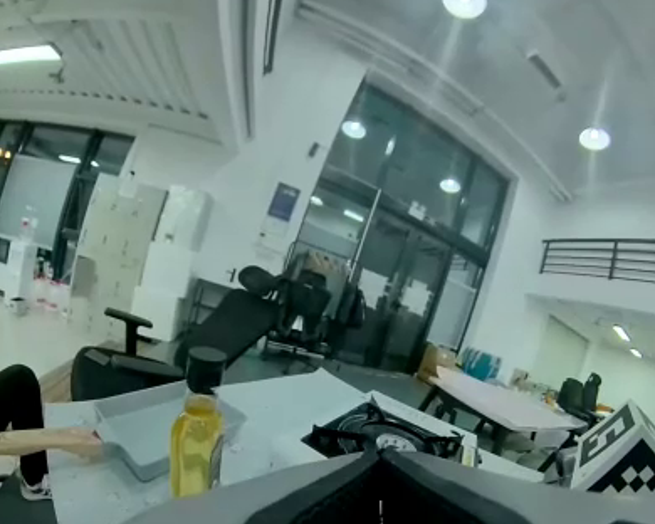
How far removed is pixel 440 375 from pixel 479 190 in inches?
174.72

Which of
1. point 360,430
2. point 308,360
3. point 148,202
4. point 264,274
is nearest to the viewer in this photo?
point 360,430

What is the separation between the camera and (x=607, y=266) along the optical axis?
2.967 meters

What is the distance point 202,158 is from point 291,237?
4.965ft

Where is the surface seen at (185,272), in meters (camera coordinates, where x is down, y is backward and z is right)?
(0.065, -2.680, -1.530)

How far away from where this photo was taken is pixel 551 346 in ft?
14.251

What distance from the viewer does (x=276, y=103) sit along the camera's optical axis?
3.408 meters

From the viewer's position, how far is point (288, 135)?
343.5cm

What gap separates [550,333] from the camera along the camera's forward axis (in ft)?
14.296

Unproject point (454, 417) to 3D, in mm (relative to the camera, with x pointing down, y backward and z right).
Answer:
(789, -1038, 647)

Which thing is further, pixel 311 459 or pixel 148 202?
pixel 148 202

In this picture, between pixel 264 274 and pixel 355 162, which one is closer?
pixel 264 274

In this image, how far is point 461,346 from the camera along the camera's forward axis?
164.05 inches

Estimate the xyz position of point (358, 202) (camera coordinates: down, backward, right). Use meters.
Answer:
(-0.897, -3.850, 0.445)

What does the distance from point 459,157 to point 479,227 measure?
1.397m

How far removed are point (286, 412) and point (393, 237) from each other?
12.350 ft

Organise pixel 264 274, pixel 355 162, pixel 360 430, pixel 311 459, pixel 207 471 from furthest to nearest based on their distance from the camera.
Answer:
pixel 355 162 > pixel 264 274 > pixel 360 430 > pixel 311 459 > pixel 207 471

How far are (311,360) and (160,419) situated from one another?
3.160 metres

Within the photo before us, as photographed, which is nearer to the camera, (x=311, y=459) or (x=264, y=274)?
(x=311, y=459)

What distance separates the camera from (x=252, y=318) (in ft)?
3.815

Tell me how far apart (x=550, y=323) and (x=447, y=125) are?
4.820m

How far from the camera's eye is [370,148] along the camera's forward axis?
13.014 feet

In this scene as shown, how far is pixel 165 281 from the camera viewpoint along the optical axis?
2606 mm
